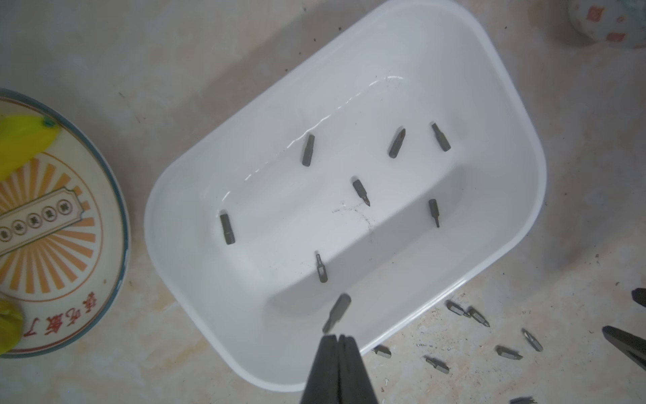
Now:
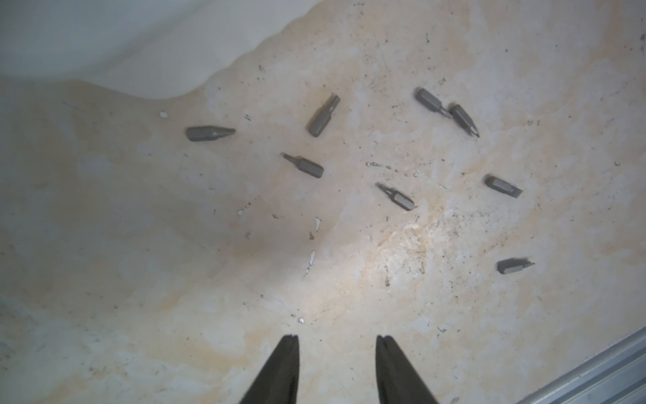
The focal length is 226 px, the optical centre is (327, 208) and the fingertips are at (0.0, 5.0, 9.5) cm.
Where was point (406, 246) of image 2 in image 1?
[444, 393]
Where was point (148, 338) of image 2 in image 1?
out of view
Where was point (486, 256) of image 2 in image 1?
[501, 396]
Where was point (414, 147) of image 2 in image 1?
[446, 333]
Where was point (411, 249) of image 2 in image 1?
[448, 394]
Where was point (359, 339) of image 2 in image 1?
out of view
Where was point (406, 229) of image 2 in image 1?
[444, 382]
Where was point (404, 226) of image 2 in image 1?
[442, 380]
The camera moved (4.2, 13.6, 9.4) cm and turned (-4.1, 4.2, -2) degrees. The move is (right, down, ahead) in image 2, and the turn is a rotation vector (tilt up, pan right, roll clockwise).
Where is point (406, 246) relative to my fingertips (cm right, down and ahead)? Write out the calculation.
Match in image 1: (444, 393)
Lens distortion: small, but non-square pixels can throw off triangulation
Estimated depth ≈ 15.1 cm
Right of the camera ≈ 5.2 cm
Down from the camera ≈ 2.4 cm
From the fingertips = (right, down, depth) − fingertips = (5.2, 2.4, 15.1) − (0.0, 5.0, 9.5) = (5.2, -2.6, 5.6) cm
Between the fingers? no
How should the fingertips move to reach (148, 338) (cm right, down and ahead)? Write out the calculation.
Match in image 1: out of view, so can't triangulate
Estimated depth ≈ 14.4 cm
Right of the camera ≈ -11.4 cm
Down from the camera ≈ 7.7 cm
From the fingertips = (right, down, depth) − fingertips = (-11.4, 7.7, 14.4) − (0.0, 5.0, 9.5) = (-11.4, 2.7, 4.9) cm
Between the fingers? no
